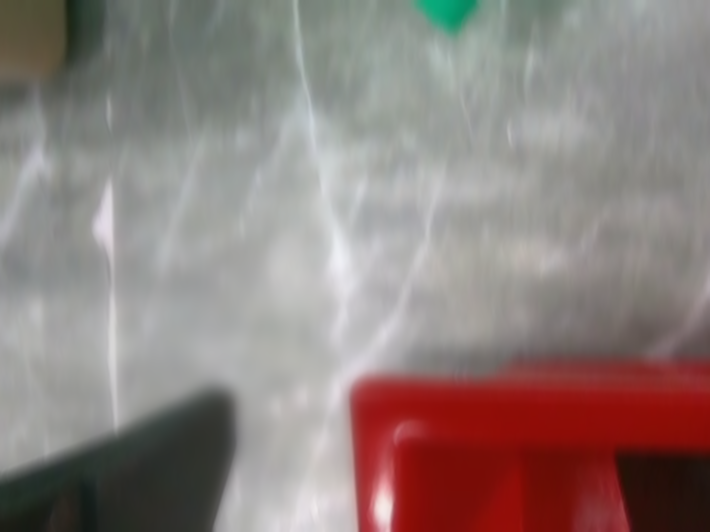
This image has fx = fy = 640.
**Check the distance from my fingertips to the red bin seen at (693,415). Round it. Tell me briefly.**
Measured from the fingertips, the red bin seen at (693,415) is 7 cm away.

